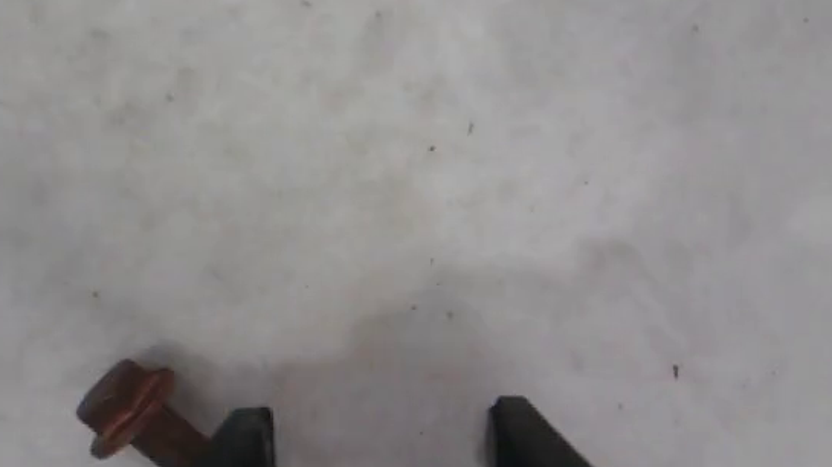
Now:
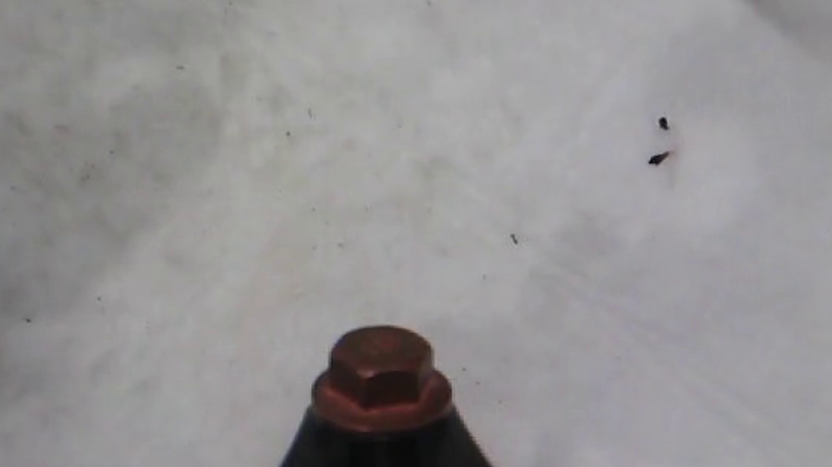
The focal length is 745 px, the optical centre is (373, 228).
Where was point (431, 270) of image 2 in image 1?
[557, 384]
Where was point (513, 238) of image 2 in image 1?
[675, 370]
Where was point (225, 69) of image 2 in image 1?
[378, 31]
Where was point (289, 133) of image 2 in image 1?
[438, 153]
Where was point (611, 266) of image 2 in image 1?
[773, 439]
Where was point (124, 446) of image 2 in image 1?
out of view
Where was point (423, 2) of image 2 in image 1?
[695, 29]
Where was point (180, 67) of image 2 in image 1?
[314, 6]
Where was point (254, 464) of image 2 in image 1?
out of view
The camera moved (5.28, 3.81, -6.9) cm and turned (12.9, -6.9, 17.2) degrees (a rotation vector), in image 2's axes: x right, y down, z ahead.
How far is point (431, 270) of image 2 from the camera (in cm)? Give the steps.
In image 1: (557, 384)
Lens distortion: small
With the camera's turn undone = (557, 384) rotated by (-12.9, 6.9, -17.2) degrees = (741, 494)
Parallax in x = 741 - 431 = 310 px
Pixels from centre = 741 - 373 = 368 px
Depth = (focal length × move right - pixels from centre × move ahead) / parallax = (745 × 5.28 - 368 × (-6.9)) / 310 = (3933.6 - (-2539.2)) / 310 = 6472.8 / 310 = 20.9 cm
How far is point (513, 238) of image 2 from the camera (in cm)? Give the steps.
In image 1: (675, 370)
Lens distortion: small
With the camera's turn undone = (675, 370) rotated by (-12.9, 6.9, -17.2) degrees = (866, 442)
Parallax in x = 866 - 513 = 353 px
Pixels from centre = 866 - 373 = 493 px
Depth = (focal length × move right - pixels from centre × move ahead) / parallax = (745 × 5.28 - 493 × (-6.9)) / 353 = (3933.6 - (-3401.7)) / 353 = 7335.3 / 353 = 20.8 cm
